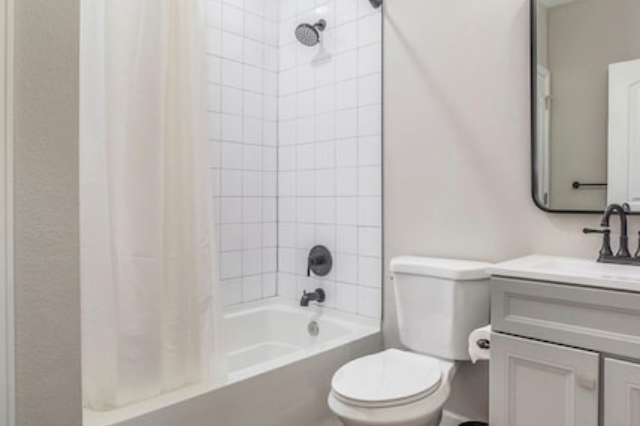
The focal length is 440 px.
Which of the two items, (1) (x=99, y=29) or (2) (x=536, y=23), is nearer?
(1) (x=99, y=29)

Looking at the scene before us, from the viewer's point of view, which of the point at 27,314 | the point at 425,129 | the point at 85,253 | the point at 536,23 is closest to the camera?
the point at 27,314

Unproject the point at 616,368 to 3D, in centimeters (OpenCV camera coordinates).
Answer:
(79, 41, 123)

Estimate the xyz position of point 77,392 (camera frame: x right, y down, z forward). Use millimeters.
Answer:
(-617, 454, 1101)

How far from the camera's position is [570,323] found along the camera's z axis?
1.31m

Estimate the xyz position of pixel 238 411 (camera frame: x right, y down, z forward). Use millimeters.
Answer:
(-306, 737, 1646)

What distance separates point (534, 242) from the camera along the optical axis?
70.8 inches

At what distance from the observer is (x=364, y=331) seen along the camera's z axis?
7.43 ft

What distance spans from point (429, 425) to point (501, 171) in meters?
1.04

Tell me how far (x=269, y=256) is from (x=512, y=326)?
161 cm

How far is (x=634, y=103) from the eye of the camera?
1.59m

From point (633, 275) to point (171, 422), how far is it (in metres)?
1.50

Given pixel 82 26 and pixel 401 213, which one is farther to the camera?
pixel 401 213

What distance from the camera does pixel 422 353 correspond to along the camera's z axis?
1868 millimetres

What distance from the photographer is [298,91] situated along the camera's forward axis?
8.66 feet

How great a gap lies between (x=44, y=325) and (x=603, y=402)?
146 centimetres

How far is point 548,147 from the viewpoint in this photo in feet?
5.79

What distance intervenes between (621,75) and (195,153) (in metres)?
1.56

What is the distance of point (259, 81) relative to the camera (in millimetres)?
2657

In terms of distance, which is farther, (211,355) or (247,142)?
(247,142)

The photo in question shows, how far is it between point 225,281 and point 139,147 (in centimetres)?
117

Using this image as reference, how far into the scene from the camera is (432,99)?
6.84ft

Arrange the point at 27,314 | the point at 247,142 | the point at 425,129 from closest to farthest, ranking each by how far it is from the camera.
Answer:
the point at 27,314 < the point at 425,129 < the point at 247,142
